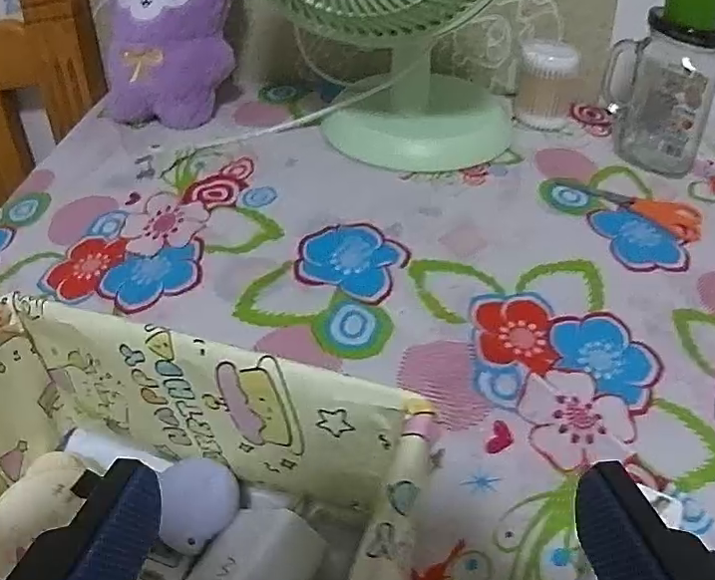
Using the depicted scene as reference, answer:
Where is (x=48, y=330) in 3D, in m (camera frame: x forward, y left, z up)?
(0.245, 0.136, -0.017)

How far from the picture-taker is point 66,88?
2.027 ft

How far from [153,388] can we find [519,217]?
308mm

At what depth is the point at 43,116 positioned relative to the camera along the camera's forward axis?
2.267 ft

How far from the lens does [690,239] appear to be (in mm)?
430

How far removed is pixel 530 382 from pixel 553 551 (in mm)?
101

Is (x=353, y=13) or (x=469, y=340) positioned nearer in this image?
(x=469, y=340)

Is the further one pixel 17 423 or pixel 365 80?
pixel 365 80

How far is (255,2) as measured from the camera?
58.7 cm

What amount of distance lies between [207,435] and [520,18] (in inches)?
20.37

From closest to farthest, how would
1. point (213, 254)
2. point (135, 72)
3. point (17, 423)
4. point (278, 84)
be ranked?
point (17, 423)
point (213, 254)
point (135, 72)
point (278, 84)

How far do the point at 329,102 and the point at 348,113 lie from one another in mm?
73

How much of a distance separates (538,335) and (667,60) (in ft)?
0.909

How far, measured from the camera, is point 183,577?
0.745 feet

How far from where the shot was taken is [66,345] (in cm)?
24.7

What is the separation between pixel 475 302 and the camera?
382 mm

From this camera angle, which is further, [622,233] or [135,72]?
[135,72]

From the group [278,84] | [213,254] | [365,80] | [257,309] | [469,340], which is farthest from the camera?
[278,84]

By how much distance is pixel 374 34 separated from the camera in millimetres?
422

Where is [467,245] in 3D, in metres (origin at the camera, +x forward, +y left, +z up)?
(0.423, -0.076, 0.031)

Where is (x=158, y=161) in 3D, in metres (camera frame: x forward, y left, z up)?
(0.521, 0.178, 0.115)

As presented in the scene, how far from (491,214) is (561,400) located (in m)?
0.176

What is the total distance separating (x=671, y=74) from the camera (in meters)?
0.444
